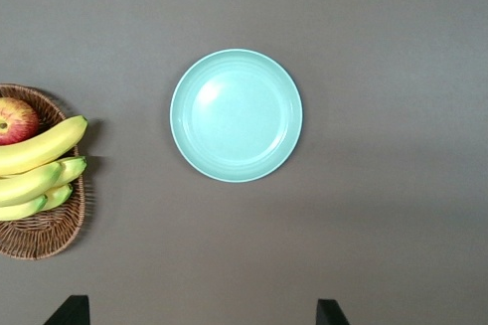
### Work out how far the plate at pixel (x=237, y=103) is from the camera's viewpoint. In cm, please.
around 59.5 centimeters

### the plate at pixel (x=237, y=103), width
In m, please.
around 0.198 meters

